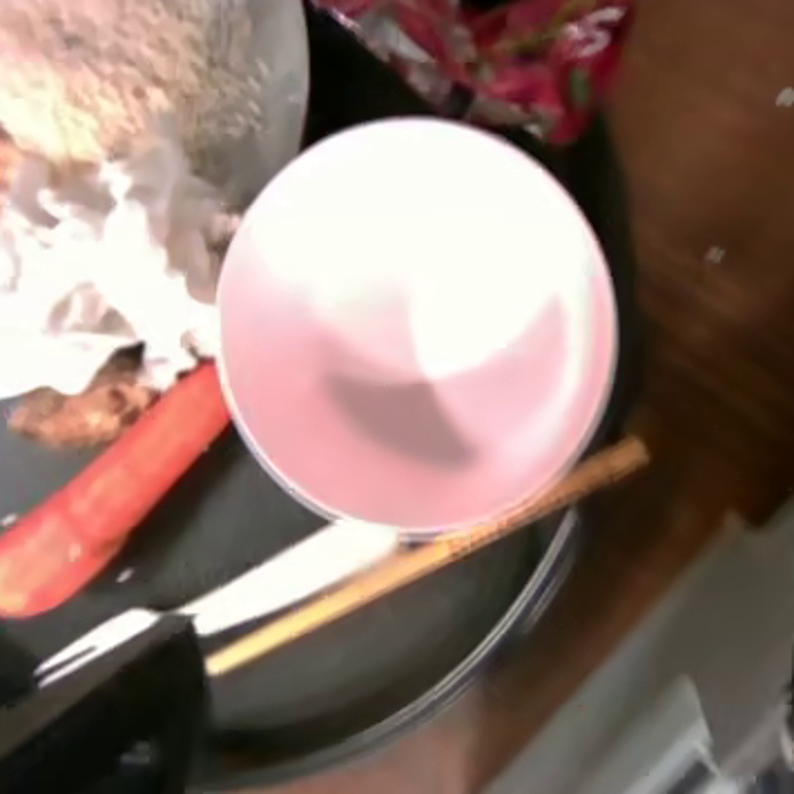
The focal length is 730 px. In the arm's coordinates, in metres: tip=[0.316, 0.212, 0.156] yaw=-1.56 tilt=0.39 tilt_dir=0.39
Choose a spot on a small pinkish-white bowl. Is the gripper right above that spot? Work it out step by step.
Small pinkish-white bowl: pixel (418, 328)
Going straight down, the gripper lands at: (559, 491)
Gap right in the image ~ -0.051 m
Gap up in the image ~ 0.046 m
Image right, in the arm's axes = (cos(yaw), sin(yaw)) = (cos(-1.56), sin(-1.56)) = (0.011, -1.000)
Image up, in the arm's axes = (-sin(yaw), cos(yaw)) = (1.000, 0.011)
Move = gap right * image right + gap up * image up = -0.051 * (0.011, -1.000) + 0.046 * (1.000, 0.011) = (0.045, 0.052) m
New position = tip + move = (0.316, 0.212) + (0.045, 0.052) = (0.361, 0.264) m
Length of the move = sqrt(0.045**2 + 0.052**2) = 0.069 m
Lined up (within 0.02 m)? 0.069 >= 0.02, so no
